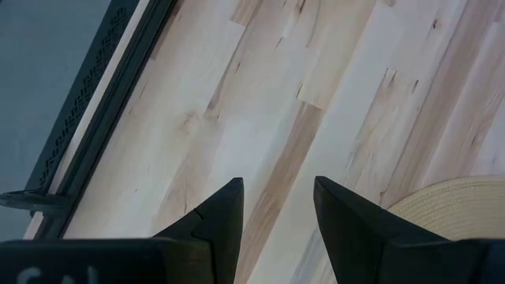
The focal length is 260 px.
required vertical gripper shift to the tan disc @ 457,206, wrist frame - 107 mm down
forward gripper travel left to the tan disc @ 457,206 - 148 mm
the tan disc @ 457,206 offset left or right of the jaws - 217 mm right
